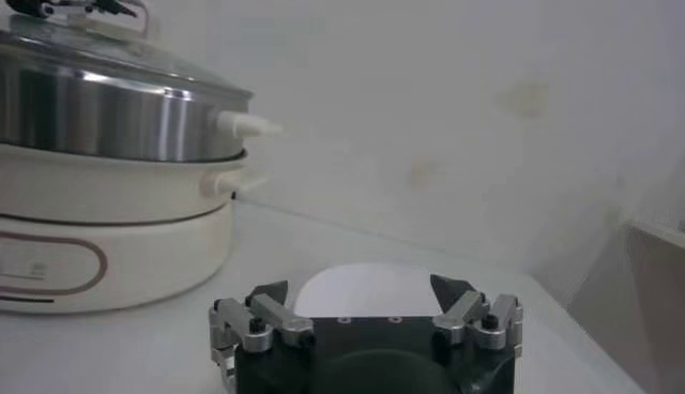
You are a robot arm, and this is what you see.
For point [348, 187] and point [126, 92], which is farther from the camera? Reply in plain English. Point [348, 187] is the farther one.
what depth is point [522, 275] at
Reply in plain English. It's about 27.0 in away.
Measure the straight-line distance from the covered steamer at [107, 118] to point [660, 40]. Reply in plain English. Roughly 31.3 in.
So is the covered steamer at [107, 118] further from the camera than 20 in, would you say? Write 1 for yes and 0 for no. 0
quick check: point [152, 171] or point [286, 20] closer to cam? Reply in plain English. Point [152, 171] is nearer.
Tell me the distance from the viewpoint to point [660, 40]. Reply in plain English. The depth is 22.7 in.
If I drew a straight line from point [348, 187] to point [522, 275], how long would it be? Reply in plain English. Best guess: 15.0 in.
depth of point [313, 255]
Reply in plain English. Maybe 21.8 in.
